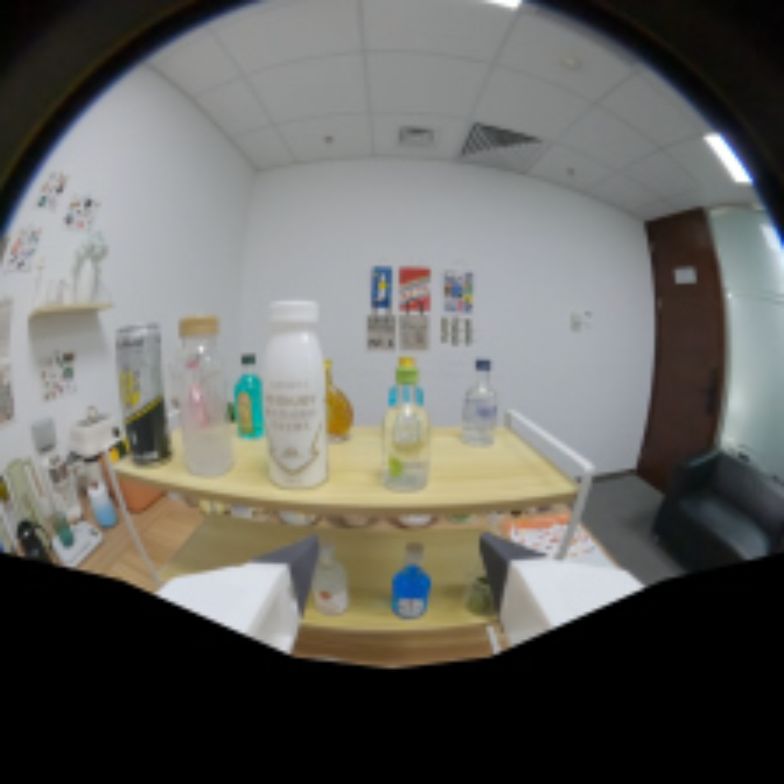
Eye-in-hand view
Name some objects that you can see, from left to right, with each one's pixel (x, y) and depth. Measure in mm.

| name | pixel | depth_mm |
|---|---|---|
| black beverage can | [138, 348] | 211 |
| clear bottle with gold cap | [197, 372] | 221 |
| blue liquid bottle | [250, 390] | 333 |
| white yogurt bottle | [292, 362] | 216 |
| clear bottle with white cap | [330, 593] | 259 |
| clear bottle with gold cap | [337, 407] | 340 |
| clear bottle with yellow cap | [407, 425] | 231 |
| blue liquid bottle | [411, 586] | 261 |
| green glass jar | [477, 596] | 268 |
| clear bottle with dark cap | [481, 400] | 329 |

